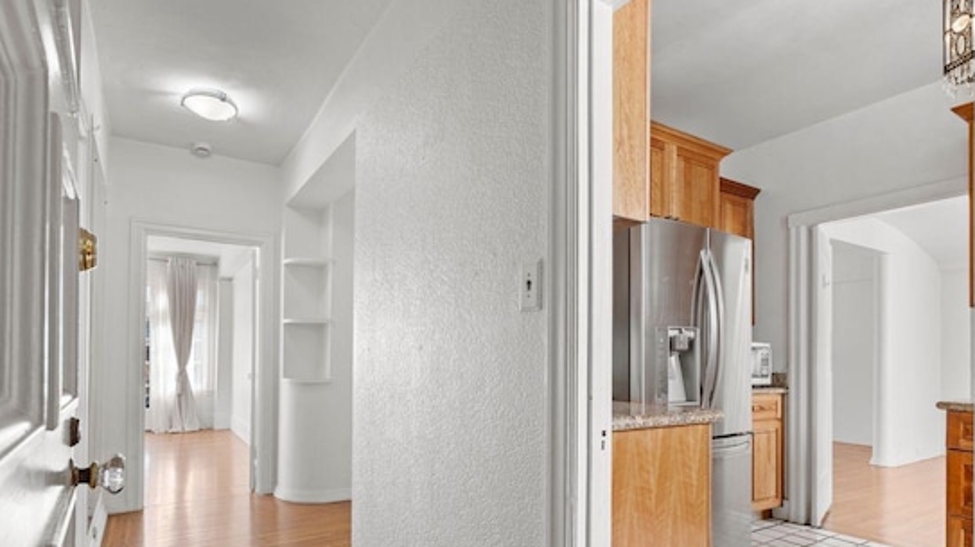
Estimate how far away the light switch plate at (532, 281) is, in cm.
149.1
